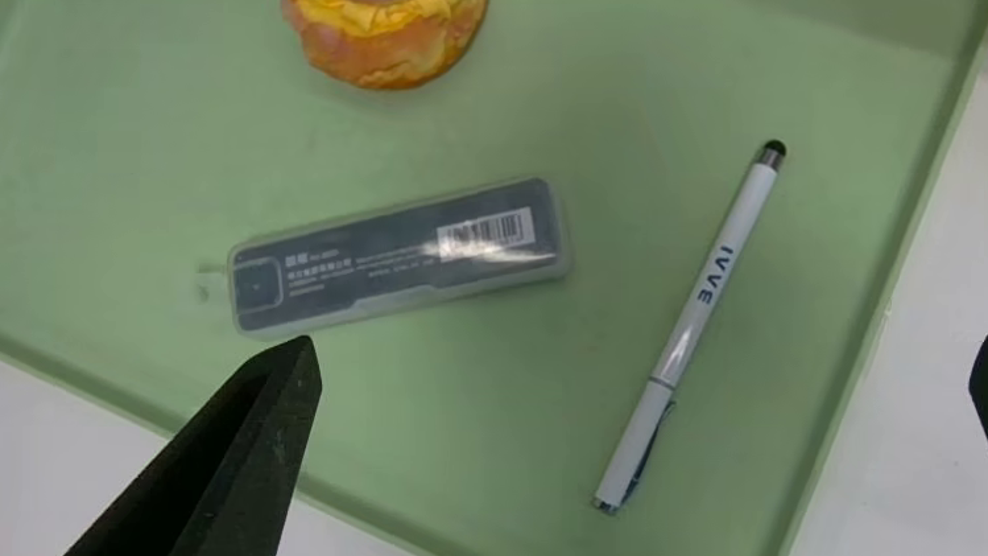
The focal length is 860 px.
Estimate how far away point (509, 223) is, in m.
0.298
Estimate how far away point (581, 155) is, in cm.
31.2
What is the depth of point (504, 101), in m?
0.319
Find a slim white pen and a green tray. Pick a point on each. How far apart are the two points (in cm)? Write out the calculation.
Slim white pen: at (652, 410), depth ≈ 29.0 cm
Green tray: at (143, 139), depth ≈ 34.6 cm
Offset in the image plane ≈ 22.9 cm
Depth offset = 34.6 - 29.0 = 5.6 cm
Total distance = sqrt(offset in the image plane^2 + depth offset^2) = sqrt(22.9^2 + 5.6^2) = 23.6 cm
